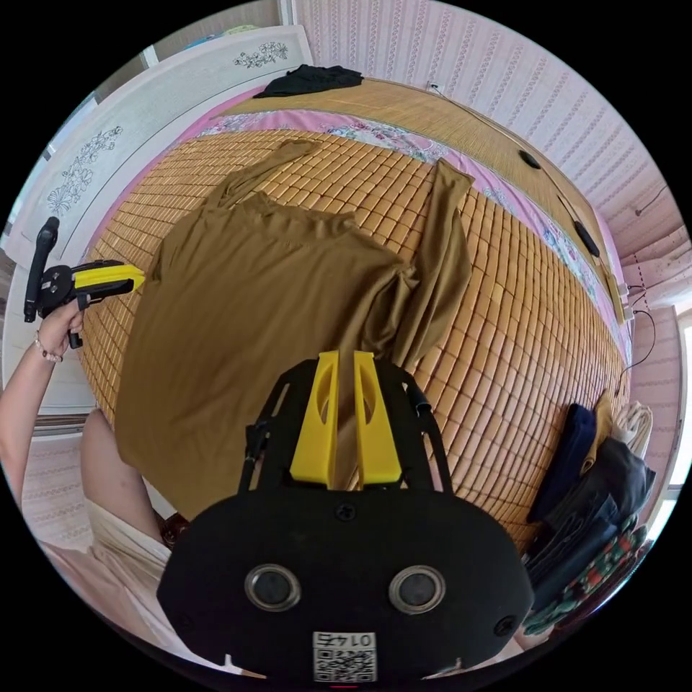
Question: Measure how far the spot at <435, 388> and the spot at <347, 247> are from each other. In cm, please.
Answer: approximately 23.6 cm

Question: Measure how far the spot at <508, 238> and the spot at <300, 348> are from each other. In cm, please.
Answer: approximately 45.6 cm

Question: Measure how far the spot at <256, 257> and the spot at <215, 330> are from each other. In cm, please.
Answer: approximately 12.6 cm

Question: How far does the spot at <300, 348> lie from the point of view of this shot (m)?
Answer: approximately 0.258 m

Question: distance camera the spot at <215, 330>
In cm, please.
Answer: approximately 26.0 cm

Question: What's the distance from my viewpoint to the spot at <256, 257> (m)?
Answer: approximately 0.276 m

